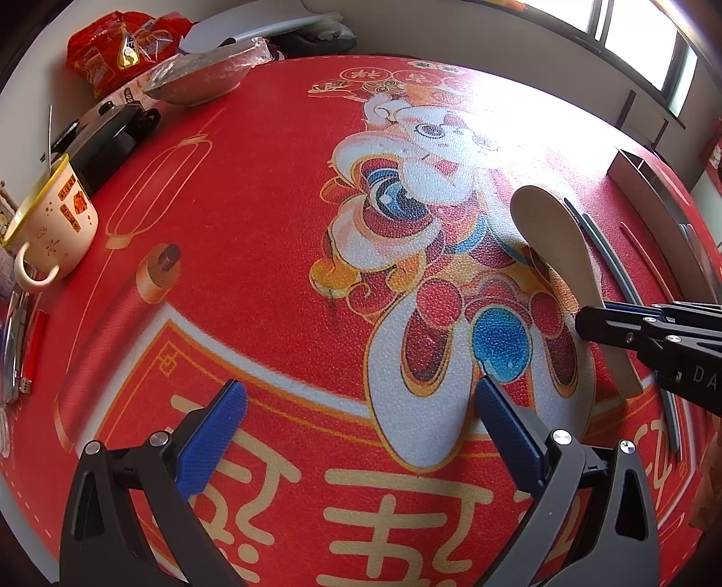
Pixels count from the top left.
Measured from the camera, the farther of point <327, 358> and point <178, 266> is point <178, 266>.
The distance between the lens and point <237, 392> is 10 cm.
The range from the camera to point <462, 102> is 25 cm.
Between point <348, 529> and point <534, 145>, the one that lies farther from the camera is point <534, 145>.
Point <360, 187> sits 17 cm from the camera.
